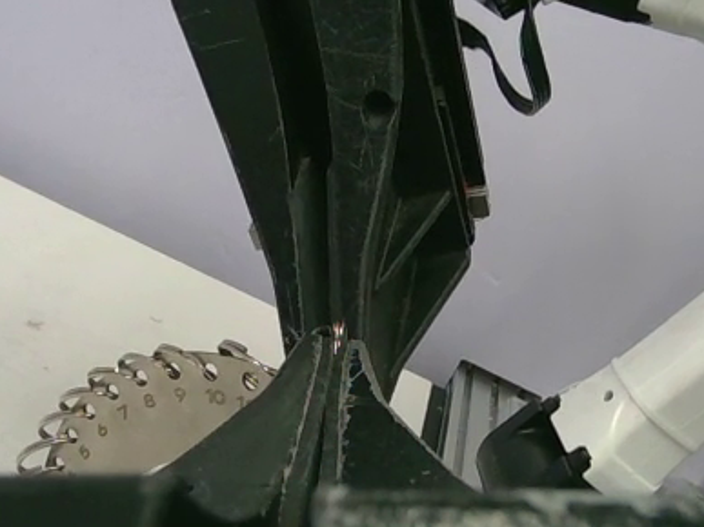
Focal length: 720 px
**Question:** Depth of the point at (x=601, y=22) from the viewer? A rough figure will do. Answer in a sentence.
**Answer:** The distance from the camera to the point at (x=601, y=22) is 61 centimeters.

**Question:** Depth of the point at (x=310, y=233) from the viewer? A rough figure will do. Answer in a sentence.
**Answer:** The distance from the camera to the point at (x=310, y=233) is 18 centimeters.

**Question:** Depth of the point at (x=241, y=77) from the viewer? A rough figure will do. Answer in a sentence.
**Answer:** The distance from the camera to the point at (x=241, y=77) is 18 centimeters.

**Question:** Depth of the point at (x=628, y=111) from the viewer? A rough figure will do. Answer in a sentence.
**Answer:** The distance from the camera to the point at (x=628, y=111) is 63 centimeters.

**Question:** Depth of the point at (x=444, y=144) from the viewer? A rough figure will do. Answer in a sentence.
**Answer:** The distance from the camera to the point at (x=444, y=144) is 20 centimeters.

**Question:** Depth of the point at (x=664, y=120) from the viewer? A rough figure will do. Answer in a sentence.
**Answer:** The distance from the camera to the point at (x=664, y=120) is 63 centimeters.

